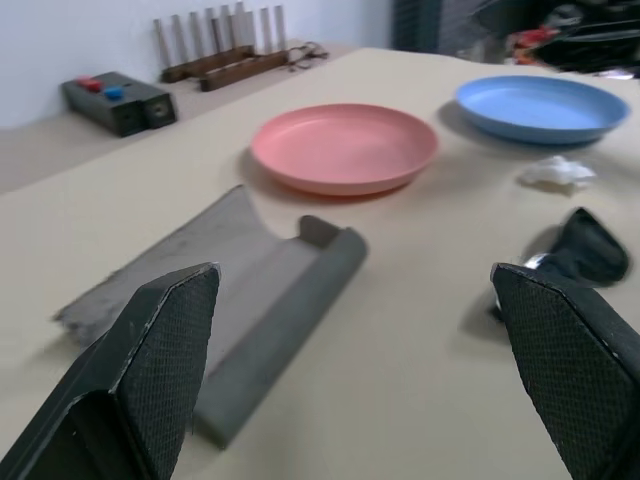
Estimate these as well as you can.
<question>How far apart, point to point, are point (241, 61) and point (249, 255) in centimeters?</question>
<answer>I get 56.0 cm.</answer>
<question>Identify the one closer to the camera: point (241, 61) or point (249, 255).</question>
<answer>Point (249, 255) is closer.</answer>
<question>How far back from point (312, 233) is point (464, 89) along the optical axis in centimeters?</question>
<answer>Roughly 24.2 cm.</answer>
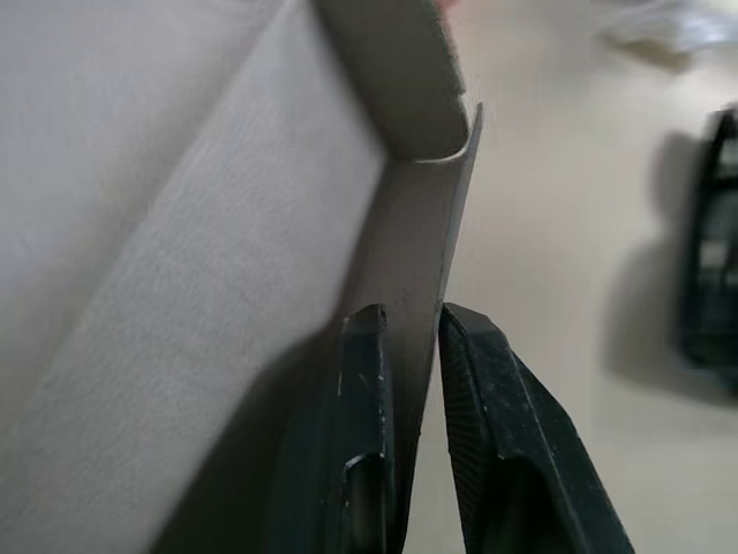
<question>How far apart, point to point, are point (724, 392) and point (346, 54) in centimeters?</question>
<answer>I get 15.2 cm.</answer>
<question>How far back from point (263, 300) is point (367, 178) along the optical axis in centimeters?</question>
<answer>Roughly 3.9 cm.</answer>
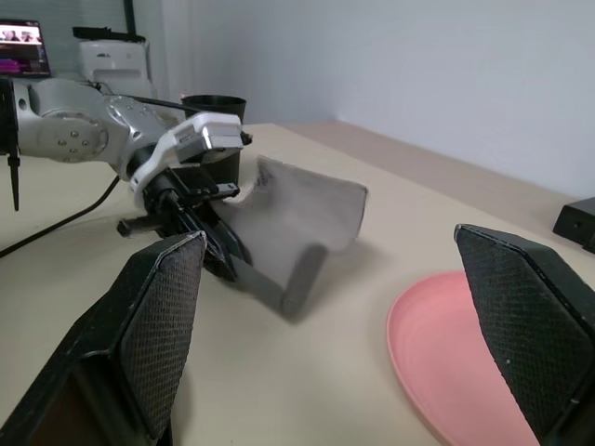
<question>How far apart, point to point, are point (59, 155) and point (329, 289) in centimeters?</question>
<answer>I get 25.5 cm.</answer>
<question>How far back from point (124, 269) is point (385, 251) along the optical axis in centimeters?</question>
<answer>Roughly 30.6 cm.</answer>
